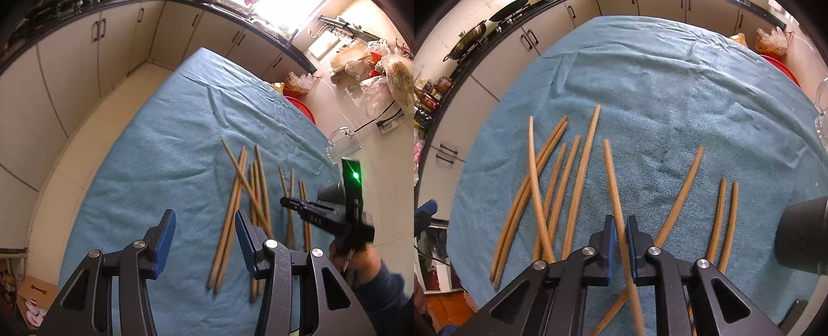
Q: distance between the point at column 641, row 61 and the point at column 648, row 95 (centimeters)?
7.2
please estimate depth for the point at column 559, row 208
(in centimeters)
13.9
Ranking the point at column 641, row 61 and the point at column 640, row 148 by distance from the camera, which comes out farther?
point at column 641, row 61
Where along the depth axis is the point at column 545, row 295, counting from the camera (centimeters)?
5.2
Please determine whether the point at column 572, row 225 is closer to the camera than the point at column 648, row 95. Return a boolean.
True
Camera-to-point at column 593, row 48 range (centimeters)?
20.2
